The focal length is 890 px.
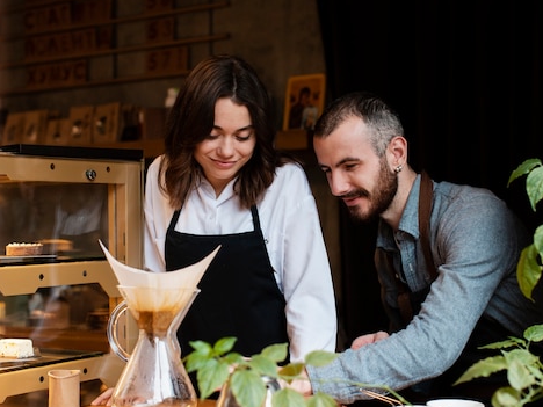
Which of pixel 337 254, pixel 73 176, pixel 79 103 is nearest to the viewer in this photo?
pixel 73 176

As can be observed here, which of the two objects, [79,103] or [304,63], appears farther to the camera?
[79,103]

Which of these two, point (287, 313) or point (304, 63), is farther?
point (304, 63)

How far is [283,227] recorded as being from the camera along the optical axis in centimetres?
212

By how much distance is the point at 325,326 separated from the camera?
2080mm

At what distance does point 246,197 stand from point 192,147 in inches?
7.0

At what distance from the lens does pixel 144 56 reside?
5.08 metres

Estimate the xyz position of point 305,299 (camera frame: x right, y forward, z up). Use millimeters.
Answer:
(80, 2078, -226)

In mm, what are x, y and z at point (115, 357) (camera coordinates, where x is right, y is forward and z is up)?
(-364, 2063, -360)

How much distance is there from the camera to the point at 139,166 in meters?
2.15

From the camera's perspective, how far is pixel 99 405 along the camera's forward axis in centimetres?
190

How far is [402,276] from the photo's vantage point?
236 cm

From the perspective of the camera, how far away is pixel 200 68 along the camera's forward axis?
212cm

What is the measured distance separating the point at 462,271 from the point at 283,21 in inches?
111

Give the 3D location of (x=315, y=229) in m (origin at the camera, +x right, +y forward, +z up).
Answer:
(0.10, 2.11, -0.06)

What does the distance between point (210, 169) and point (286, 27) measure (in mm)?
2598

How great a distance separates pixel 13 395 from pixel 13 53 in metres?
4.24

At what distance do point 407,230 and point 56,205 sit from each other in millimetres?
876

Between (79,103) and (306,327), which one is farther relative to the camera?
(79,103)

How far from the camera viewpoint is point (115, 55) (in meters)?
5.22

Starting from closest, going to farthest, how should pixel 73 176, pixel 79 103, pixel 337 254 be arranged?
1. pixel 73 176
2. pixel 337 254
3. pixel 79 103

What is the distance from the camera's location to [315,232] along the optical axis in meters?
2.10

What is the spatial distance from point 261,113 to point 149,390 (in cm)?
84
